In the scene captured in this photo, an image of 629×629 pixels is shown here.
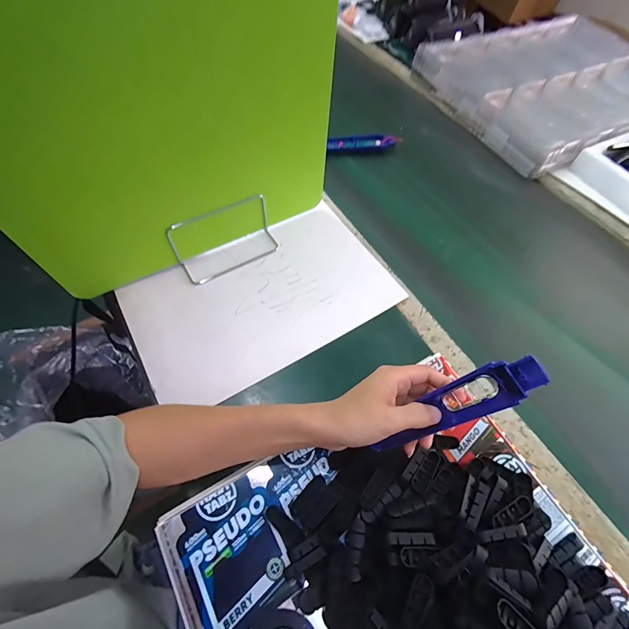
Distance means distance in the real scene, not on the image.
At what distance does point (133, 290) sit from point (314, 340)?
0.901 ft

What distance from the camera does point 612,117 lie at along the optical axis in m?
0.717

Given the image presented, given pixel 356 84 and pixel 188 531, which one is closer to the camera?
pixel 188 531

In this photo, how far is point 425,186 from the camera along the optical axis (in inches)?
26.19

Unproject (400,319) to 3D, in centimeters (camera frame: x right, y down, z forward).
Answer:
(12.6, 0.8, 47.2)

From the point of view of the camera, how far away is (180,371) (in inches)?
16.60

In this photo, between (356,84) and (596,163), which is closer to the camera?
(596,163)

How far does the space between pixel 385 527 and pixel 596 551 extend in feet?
0.754

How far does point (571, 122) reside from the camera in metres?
0.711

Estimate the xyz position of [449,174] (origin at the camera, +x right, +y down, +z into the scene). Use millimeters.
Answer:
(280, -290, 671)

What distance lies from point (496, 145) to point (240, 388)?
69.7 cm

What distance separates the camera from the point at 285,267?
50.8 cm

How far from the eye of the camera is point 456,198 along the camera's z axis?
0.658m

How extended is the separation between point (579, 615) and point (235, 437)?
344 mm

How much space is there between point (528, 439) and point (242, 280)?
0.436m

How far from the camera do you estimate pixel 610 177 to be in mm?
618

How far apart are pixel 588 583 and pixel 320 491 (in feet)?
0.859

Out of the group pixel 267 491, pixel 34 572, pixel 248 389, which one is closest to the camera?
pixel 34 572

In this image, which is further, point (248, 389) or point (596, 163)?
point (596, 163)

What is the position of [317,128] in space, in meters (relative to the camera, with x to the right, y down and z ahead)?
(0.004, -0.261, 0.456)

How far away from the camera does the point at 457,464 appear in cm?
36.4

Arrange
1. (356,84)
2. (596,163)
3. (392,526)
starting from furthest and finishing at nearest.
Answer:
(356,84) > (596,163) > (392,526)

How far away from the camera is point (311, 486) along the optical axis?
1.128 feet
